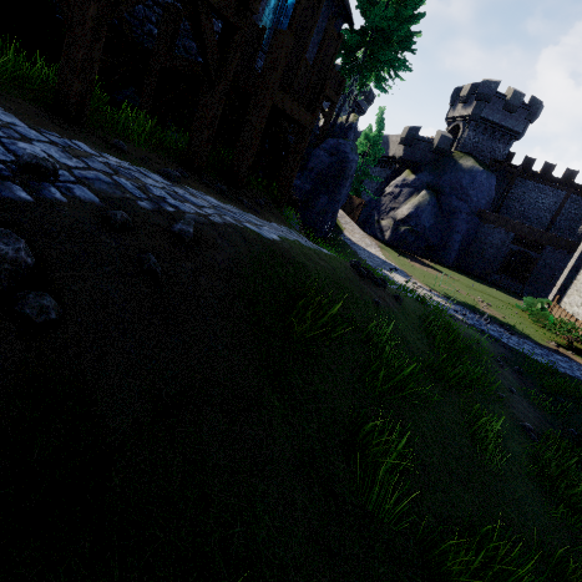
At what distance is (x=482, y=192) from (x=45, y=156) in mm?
42256

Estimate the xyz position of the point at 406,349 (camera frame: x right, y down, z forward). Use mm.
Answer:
(1886, 947, 6849)

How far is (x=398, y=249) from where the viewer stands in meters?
36.6

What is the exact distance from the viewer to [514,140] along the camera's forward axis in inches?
1656

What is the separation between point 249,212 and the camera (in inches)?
293

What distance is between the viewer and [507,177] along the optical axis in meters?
40.9

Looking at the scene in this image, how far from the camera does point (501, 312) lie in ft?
82.5

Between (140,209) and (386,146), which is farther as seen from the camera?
(386,146)

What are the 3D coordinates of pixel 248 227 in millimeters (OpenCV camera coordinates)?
(-490, -729, 4457)

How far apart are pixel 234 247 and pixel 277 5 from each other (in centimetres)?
2090

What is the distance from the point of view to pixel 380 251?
30950 millimetres

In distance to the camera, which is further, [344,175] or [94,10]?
[344,175]

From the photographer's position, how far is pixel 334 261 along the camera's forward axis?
6.89 m

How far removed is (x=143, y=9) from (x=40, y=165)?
1268 centimetres

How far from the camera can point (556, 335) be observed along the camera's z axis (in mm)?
22691

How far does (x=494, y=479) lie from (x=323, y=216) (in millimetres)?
21041

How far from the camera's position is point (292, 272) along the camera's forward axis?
439 cm

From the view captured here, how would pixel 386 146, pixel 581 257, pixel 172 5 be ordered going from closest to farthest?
1. pixel 172 5
2. pixel 581 257
3. pixel 386 146

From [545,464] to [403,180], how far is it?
121ft

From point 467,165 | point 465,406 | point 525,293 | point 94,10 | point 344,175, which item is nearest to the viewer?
point 94,10

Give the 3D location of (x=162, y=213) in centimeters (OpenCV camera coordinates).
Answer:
(-110, -67, 329)

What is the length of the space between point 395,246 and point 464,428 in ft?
108

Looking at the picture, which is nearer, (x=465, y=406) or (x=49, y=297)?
(x=49, y=297)
